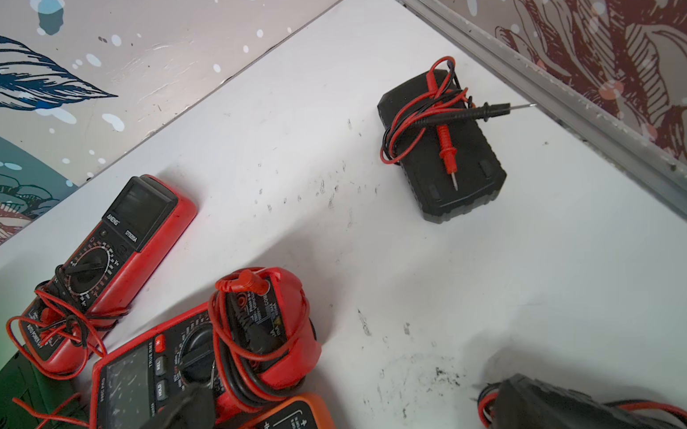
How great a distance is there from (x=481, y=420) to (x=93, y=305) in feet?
1.114

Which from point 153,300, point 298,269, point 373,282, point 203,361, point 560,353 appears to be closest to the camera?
point 560,353

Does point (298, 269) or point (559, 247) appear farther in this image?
point (298, 269)

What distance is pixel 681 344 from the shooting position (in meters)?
0.166

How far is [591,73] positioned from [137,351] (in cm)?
45.5

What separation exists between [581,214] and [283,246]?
24.4cm

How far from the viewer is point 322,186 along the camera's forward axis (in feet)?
0.982

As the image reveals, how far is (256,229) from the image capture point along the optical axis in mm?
302

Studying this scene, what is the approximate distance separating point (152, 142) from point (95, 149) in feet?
0.357

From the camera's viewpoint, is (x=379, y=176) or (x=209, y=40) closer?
(x=379, y=176)

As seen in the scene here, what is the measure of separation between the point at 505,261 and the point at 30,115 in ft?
1.919

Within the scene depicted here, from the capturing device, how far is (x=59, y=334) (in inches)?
10.48

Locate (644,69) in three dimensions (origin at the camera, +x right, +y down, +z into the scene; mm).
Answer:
(246, -110, 240)

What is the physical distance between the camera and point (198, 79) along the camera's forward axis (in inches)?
18.04

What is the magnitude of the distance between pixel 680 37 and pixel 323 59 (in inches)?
12.67

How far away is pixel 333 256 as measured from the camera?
0.861 ft

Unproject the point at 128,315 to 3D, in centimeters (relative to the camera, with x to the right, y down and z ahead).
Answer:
(-22.0, 9.7, 30.7)

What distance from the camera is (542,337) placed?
7.44 inches

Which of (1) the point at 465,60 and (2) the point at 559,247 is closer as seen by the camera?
(2) the point at 559,247

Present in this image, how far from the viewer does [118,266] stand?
0.294 meters

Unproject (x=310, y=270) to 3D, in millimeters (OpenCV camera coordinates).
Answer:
(-29, 47, 264)

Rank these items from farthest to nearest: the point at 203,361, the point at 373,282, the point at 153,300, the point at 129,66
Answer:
the point at 129,66, the point at 153,300, the point at 373,282, the point at 203,361

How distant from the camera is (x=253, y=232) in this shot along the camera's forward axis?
0.302 meters
